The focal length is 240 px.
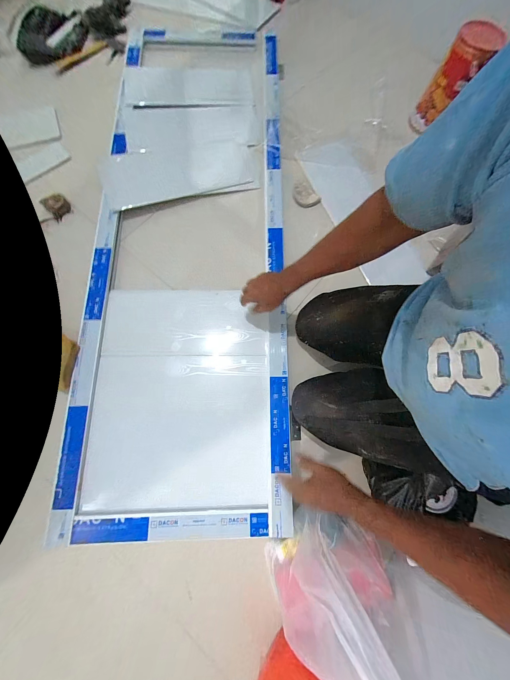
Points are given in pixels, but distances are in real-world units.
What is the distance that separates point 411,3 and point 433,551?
1547 millimetres

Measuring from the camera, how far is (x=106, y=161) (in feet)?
2.774

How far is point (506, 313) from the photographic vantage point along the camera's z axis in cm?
17.9

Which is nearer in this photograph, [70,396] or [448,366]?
[448,366]

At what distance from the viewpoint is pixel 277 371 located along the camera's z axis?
2.204 ft

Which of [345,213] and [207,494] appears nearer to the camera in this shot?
[207,494]

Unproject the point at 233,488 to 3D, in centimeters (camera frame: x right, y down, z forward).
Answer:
(-5.6, 38.1, 60.9)

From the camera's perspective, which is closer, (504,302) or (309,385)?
(504,302)

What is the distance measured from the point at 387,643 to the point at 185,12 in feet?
7.236

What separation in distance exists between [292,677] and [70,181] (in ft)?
4.958

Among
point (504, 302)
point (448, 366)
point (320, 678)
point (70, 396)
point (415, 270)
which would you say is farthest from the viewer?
point (415, 270)

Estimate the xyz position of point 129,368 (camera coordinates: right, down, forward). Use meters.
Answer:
(-0.360, 0.082, 0.679)

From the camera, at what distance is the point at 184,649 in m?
0.857

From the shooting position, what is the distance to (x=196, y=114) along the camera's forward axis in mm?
935

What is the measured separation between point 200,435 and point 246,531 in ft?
0.823

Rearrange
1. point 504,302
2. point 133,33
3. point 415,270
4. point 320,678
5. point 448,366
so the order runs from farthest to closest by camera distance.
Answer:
1. point 133,33
2. point 415,270
3. point 320,678
4. point 448,366
5. point 504,302

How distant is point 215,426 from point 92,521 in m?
0.348

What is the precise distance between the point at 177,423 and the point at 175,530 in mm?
243

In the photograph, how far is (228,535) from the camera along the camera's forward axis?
565mm

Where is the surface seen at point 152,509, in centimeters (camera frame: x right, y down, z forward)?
(-25.0, 41.3, 57.8)

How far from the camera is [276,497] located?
59.0 centimetres

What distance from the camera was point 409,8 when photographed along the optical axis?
0.820 meters

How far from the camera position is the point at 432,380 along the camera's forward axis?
26.4 cm
